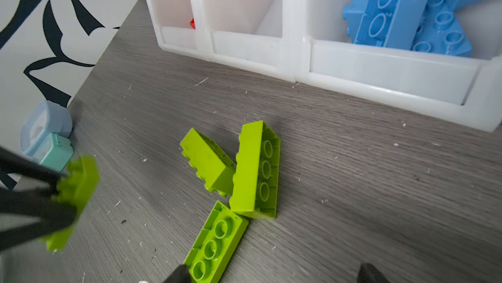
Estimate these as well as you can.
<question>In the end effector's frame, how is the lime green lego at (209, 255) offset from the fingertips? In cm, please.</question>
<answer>Move 4.9 cm left, 5.8 cm down and 5.7 cm forward.</answer>
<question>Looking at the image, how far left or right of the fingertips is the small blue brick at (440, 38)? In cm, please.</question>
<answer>Around 10.3 cm right.</answer>
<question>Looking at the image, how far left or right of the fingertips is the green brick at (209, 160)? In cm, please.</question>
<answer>Around 5.2 cm left.</answer>
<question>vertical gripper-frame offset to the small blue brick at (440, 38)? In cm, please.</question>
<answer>About 8.2 cm up.</answer>
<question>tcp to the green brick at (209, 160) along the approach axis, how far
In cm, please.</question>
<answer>The green brick at (209, 160) is 9.5 cm ahead.</answer>
